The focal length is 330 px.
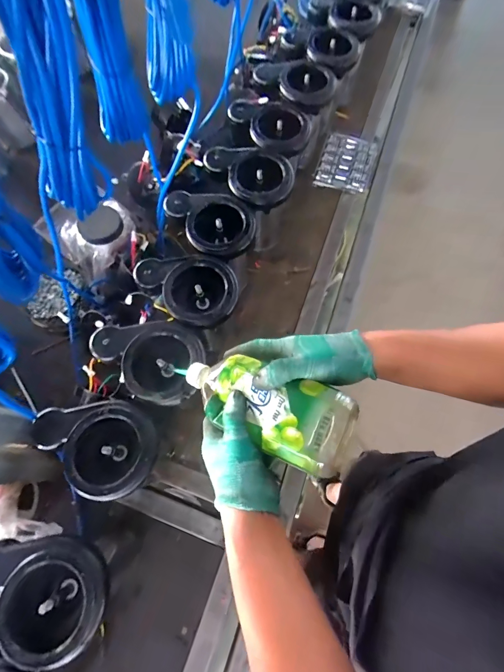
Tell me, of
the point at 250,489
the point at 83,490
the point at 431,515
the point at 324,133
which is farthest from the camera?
the point at 324,133

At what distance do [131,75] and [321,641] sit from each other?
0.593 meters

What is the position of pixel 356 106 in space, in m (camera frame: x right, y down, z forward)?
(0.281, -0.617, 0.875)

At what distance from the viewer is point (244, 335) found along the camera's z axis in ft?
2.504

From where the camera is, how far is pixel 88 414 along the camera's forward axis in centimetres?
44.3

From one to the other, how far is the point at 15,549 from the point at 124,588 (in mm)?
251

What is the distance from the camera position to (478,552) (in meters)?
0.222

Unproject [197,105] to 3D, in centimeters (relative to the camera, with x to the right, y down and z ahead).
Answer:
(-8.1, -34.5, 48.7)

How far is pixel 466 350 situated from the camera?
356 mm

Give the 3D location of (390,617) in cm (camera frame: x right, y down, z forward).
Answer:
(11.4, 23.3, 26.9)

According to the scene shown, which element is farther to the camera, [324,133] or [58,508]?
[324,133]

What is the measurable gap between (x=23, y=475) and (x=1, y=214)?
1.189 ft

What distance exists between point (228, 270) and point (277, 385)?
0.238m

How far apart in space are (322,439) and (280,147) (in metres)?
0.544

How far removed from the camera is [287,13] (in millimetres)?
876

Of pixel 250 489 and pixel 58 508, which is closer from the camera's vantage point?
pixel 250 489

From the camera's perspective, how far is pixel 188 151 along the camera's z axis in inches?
29.28

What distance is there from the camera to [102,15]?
1.012ft

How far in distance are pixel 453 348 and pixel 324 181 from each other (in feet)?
1.885

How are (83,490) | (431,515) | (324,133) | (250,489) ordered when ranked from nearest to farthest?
(431,515), (250,489), (83,490), (324,133)

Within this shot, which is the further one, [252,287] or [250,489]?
[252,287]

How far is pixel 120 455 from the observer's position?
0.465 m

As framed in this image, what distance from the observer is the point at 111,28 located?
31.8 centimetres
